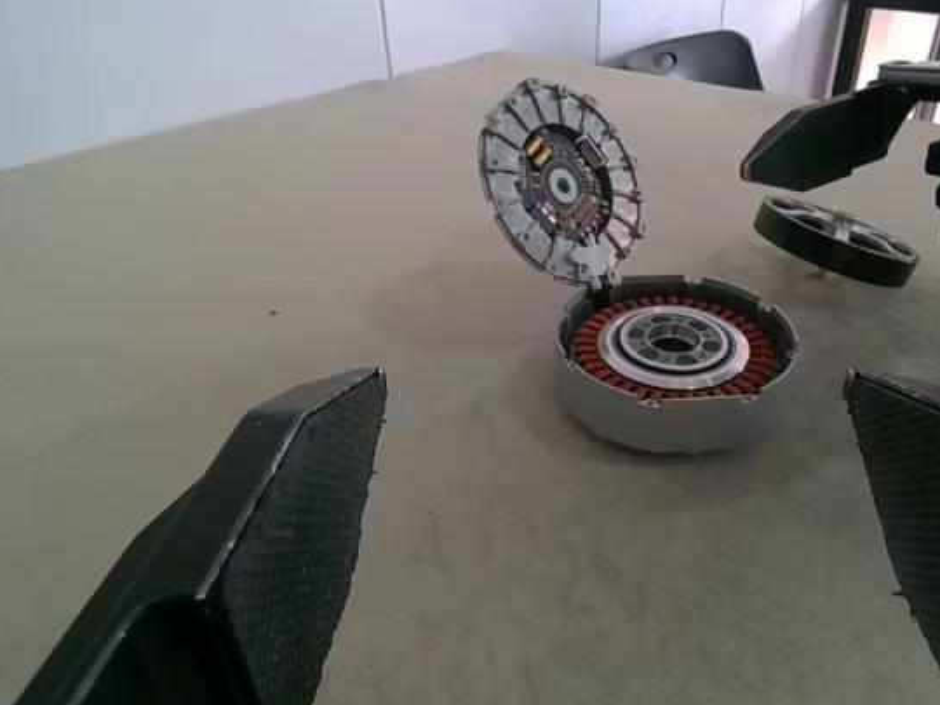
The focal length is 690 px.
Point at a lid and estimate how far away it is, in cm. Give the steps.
Position in the image: (559, 181)
Opposite edges: (506, 98), (615, 270)
Apparent size = sqrt((615 - 506)^2 + (270 - 98)^2) = 204 px
Actual size ≈ 8.0 cm
Depth = focal length * actual size / apparent size = 690 * 8.0 / 204 = 27.1 cm
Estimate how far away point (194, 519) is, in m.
0.063
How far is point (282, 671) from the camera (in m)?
0.068
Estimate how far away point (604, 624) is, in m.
0.183
